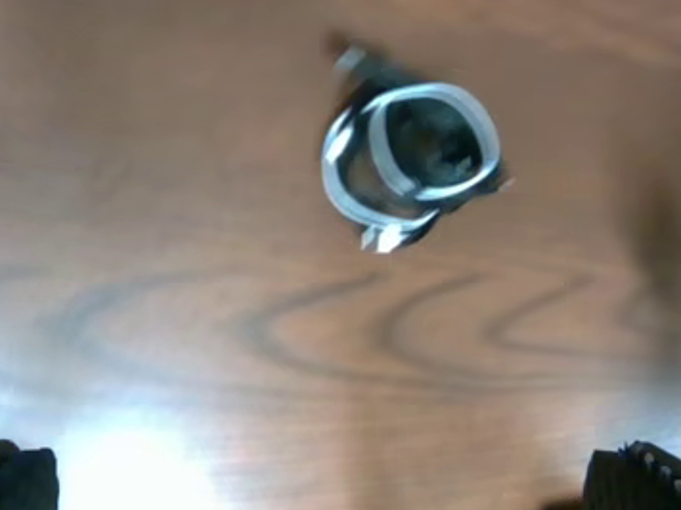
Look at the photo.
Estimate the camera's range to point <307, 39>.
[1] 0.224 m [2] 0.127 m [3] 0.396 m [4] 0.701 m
[3]
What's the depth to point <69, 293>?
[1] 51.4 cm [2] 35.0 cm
[2]
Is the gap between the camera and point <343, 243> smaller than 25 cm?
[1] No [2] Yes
[1]
